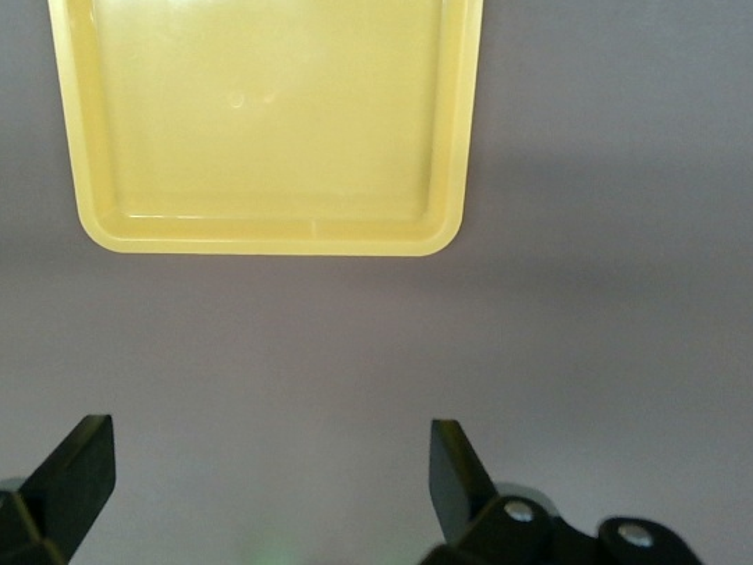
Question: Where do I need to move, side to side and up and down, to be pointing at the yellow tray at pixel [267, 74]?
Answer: Left by 2 centimeters / up by 16 centimeters

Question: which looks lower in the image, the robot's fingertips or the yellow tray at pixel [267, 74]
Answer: The robot's fingertips

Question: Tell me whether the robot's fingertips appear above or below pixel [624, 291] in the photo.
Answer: Below

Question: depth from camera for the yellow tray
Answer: 45 centimeters

